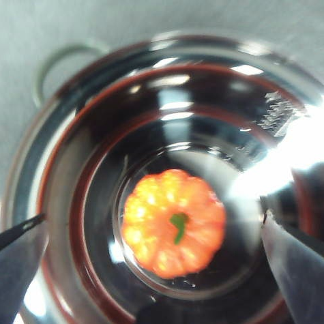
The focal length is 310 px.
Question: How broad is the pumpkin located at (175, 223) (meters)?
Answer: Approx. 0.072 meters.

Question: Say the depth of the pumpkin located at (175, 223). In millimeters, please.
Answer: Approx. 202 millimeters.

